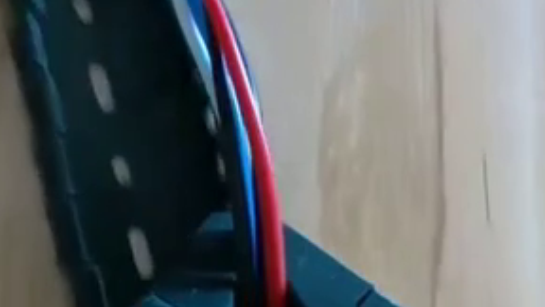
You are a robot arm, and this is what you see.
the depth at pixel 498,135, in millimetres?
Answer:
232 millimetres, roughly.
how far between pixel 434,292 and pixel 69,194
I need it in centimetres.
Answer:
Somewhere around 12.3 centimetres.
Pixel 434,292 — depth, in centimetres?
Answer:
Its depth is about 21.1 centimetres.
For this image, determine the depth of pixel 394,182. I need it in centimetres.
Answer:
It's 21.2 centimetres away.
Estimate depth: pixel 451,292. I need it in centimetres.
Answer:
It's roughly 21.4 centimetres from the lens.
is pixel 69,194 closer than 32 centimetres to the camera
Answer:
Yes.
